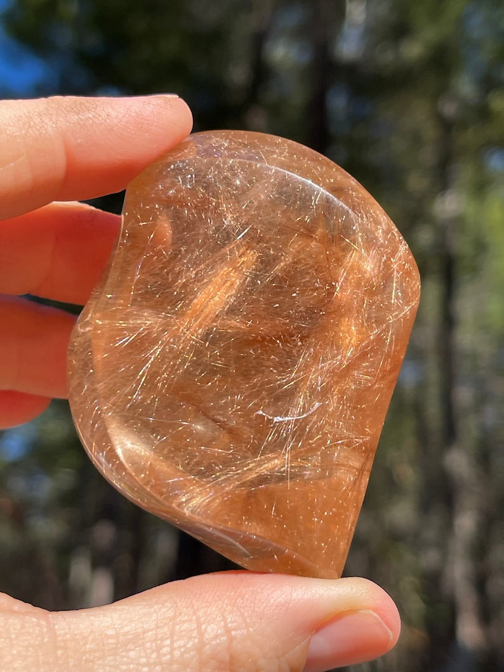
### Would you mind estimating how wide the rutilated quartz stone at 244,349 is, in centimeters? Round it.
From the image, the width of the rutilated quartz stone at 244,349 is estimated at 5 centimeters.

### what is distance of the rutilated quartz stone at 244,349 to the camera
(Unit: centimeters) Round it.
From the viewpoint of this photo, the rutilated quartz stone at 244,349 is 10 centimeters away.

